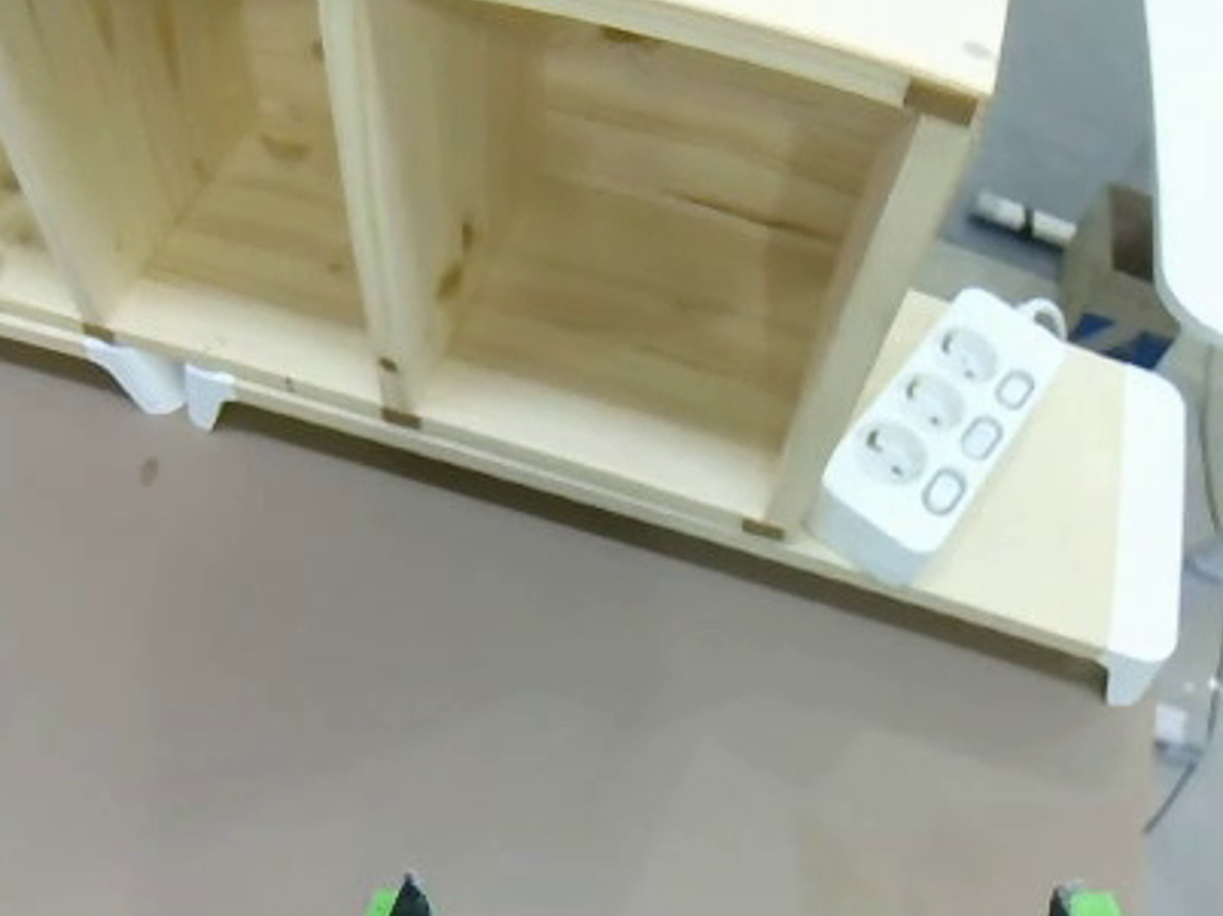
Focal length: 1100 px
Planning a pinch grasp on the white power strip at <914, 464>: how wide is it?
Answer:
Around 7.0 centimeters.
